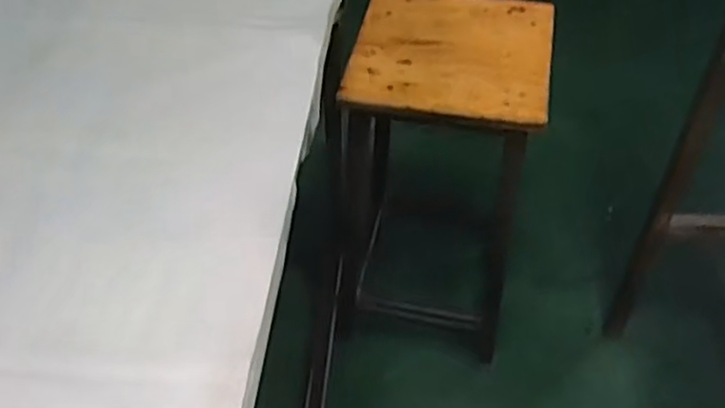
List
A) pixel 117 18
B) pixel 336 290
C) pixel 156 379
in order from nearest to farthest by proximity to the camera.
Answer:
pixel 156 379
pixel 117 18
pixel 336 290

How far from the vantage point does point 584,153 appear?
1897 millimetres

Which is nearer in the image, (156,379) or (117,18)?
(156,379)

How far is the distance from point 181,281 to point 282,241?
0.097 meters

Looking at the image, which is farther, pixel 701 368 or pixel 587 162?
pixel 587 162

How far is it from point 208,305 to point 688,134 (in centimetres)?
80.6

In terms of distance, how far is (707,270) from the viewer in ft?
5.287

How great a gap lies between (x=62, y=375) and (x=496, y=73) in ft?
2.510

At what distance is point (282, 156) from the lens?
0.761 meters

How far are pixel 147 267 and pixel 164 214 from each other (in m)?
0.067

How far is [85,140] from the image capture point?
0.798 metres

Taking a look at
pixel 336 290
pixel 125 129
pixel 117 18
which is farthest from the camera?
pixel 336 290

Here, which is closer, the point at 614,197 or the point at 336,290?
the point at 336,290

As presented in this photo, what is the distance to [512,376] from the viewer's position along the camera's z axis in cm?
149.2

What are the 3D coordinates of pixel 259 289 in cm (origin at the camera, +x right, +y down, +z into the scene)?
(-8.8, 7.3, 63.5)

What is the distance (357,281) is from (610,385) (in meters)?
0.533

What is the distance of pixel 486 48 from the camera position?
3.790 ft

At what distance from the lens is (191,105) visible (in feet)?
2.751

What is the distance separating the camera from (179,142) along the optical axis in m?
0.791

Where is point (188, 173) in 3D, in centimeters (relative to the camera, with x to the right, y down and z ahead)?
(-17.8, -3.2, 75.5)

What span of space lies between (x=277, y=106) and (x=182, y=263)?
22.9 centimetres

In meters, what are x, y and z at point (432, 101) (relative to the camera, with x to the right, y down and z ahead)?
(0.099, -0.146, 1.060)

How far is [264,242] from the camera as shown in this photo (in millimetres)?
675
